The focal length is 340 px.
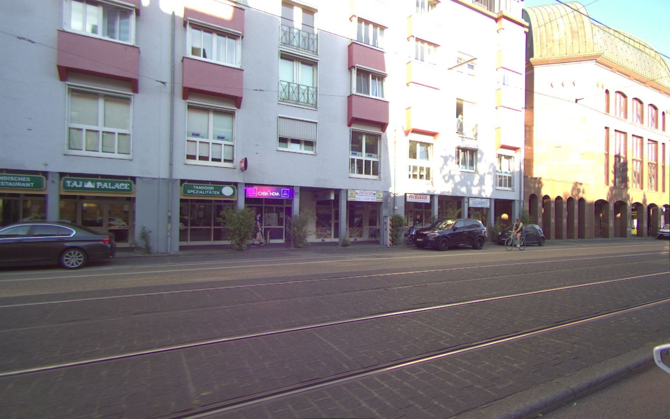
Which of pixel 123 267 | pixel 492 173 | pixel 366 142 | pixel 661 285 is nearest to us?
pixel 661 285

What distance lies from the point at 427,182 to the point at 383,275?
14828mm

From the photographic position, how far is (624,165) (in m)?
35.5

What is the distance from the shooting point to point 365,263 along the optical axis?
11.6m

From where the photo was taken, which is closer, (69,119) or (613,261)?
(613,261)

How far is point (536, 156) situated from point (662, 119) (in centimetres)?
2088

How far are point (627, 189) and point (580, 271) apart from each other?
3557 cm

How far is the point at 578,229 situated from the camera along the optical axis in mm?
31430

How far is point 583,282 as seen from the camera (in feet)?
25.7

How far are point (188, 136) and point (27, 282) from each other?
8697 millimetres

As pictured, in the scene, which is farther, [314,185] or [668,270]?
[314,185]

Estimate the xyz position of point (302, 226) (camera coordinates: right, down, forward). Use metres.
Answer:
(-1.77, 0.68, 17.35)

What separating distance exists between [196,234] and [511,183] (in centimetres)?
2255

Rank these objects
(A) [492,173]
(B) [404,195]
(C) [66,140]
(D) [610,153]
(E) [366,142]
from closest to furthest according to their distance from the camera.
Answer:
(C) [66,140] → (B) [404,195] → (E) [366,142] → (A) [492,173] → (D) [610,153]

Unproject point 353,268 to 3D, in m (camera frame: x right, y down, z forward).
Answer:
(0.47, 1.62, 10.31)

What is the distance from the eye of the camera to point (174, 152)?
14820 millimetres

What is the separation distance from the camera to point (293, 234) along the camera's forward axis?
17.3m

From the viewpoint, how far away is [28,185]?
1250 cm

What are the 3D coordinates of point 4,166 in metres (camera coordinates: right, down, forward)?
(-11.78, -1.55, 12.16)

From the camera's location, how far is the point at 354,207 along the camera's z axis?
79.8ft

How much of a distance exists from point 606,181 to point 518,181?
555 inches

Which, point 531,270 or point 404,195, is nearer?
point 531,270

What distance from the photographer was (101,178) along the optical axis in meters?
13.6
